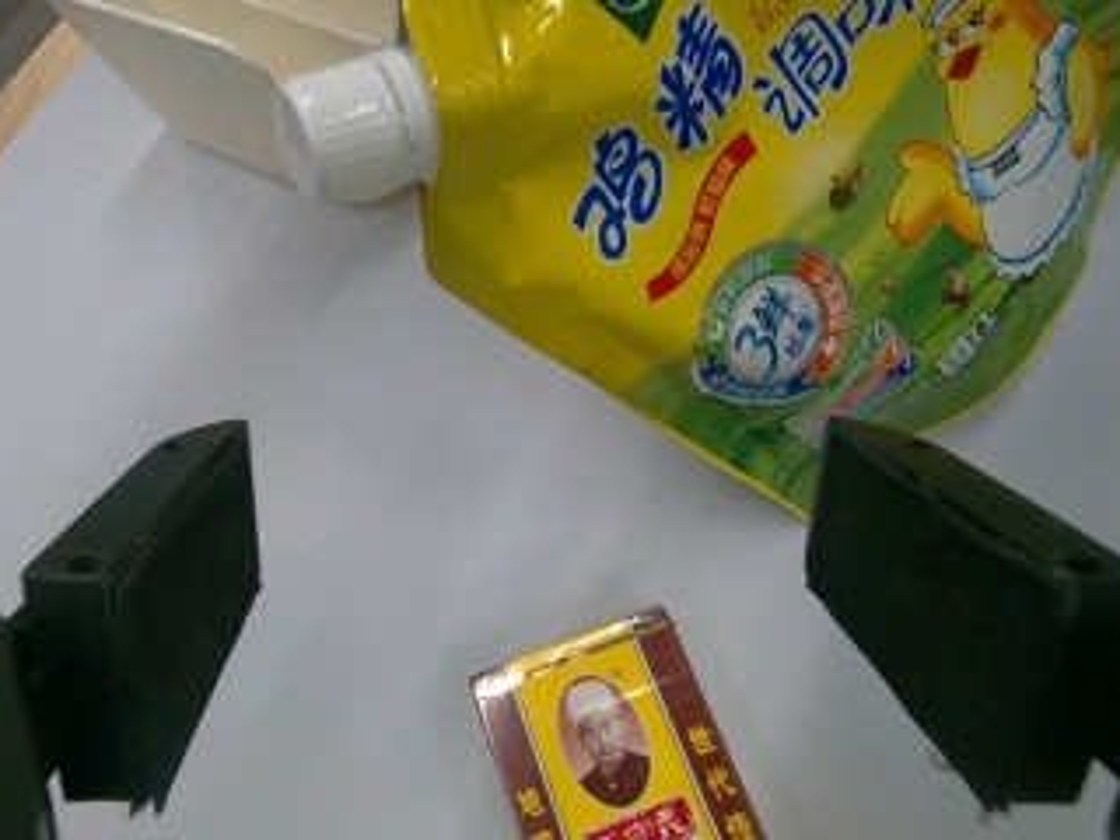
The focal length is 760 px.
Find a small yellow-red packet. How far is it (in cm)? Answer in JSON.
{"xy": [617, 771], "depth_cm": 19.6}
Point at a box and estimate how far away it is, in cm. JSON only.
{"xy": [201, 54], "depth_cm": 24.0}
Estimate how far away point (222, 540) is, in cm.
8.3
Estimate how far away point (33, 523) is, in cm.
28.8
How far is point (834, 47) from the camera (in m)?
0.158
